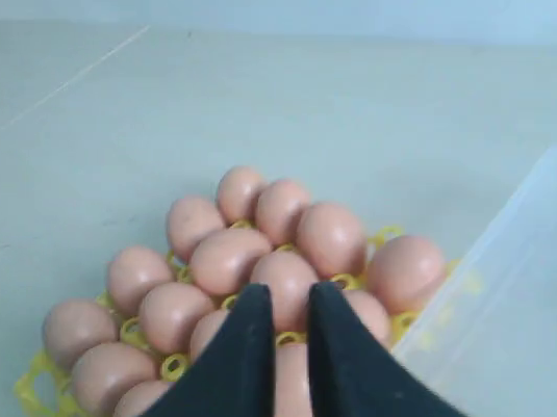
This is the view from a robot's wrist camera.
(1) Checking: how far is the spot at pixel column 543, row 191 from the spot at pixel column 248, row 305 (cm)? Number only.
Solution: 30.6
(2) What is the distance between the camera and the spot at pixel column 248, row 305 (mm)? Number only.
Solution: 104
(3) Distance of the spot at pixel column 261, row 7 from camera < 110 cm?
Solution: yes
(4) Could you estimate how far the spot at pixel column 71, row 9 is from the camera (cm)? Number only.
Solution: 98.4
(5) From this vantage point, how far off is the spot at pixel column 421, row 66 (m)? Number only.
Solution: 0.553
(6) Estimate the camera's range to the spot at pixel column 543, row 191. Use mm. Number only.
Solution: 347
